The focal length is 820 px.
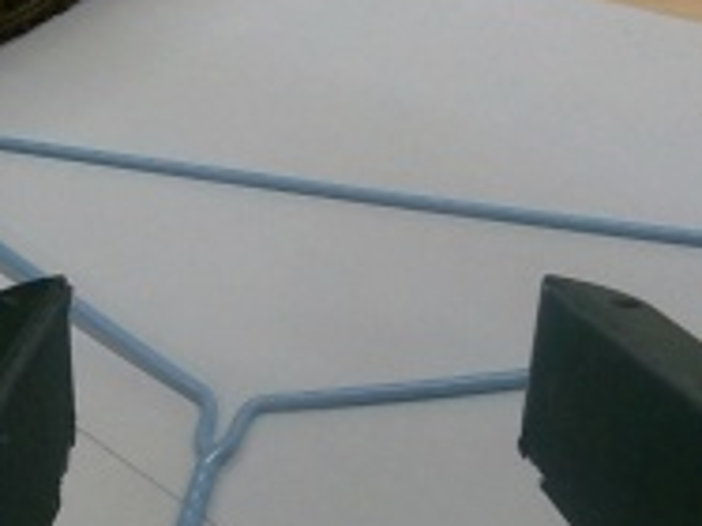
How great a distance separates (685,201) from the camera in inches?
11.36

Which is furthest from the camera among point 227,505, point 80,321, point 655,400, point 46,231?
point 46,231

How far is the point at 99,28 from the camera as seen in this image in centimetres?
37.6

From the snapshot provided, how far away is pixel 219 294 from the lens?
255mm

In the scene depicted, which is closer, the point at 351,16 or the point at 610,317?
the point at 610,317

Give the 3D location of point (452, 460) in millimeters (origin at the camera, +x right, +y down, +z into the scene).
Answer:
(25, 51, 214)

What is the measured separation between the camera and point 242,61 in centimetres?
35.3

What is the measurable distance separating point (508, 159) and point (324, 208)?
0.229 feet

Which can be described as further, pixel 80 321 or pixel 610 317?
pixel 80 321

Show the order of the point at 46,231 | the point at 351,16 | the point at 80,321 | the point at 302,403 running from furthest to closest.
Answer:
the point at 351,16, the point at 46,231, the point at 80,321, the point at 302,403

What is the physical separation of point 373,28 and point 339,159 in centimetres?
9.5

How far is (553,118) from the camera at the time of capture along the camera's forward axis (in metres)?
0.323

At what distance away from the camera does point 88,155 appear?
0.991 feet

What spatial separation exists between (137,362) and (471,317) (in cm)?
10.0

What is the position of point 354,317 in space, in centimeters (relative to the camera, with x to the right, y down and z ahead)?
(0.0, 1.6, 24.9)

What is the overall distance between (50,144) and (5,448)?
10.16 inches

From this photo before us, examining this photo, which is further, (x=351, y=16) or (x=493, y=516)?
(x=351, y=16)

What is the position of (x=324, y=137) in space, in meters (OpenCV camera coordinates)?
(-0.011, -0.048, 0.315)

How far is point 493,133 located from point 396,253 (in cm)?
7.5

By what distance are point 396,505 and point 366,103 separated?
0.580 ft

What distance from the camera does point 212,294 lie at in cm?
25.5

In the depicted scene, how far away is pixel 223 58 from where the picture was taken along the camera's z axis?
35.5 centimetres

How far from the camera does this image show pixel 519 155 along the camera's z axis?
305mm
